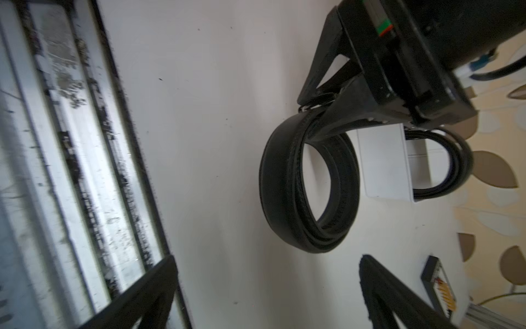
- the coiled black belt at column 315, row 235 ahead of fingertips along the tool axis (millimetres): 45
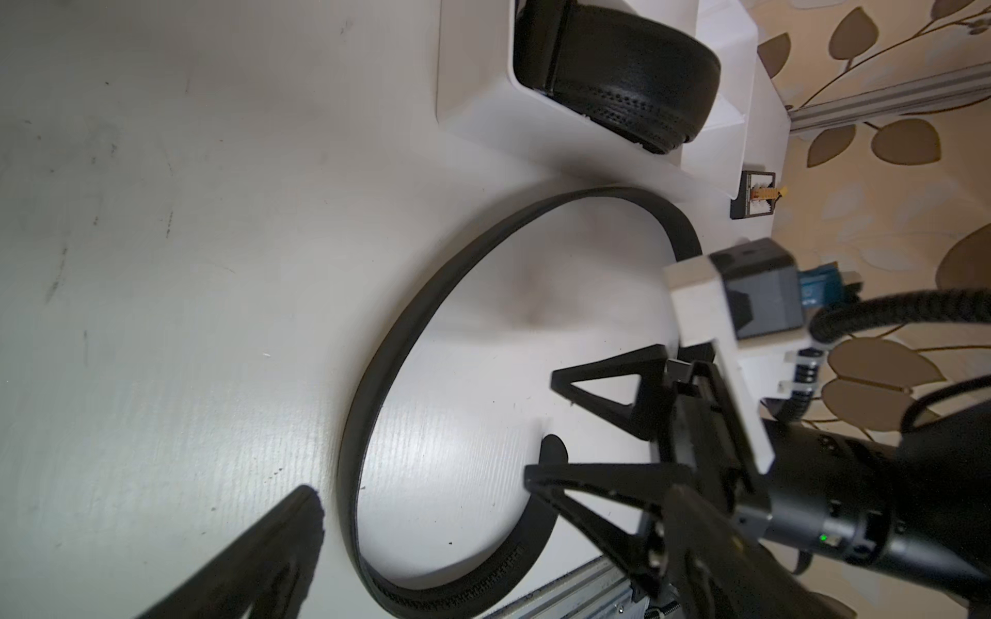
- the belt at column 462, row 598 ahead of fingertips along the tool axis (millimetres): 87
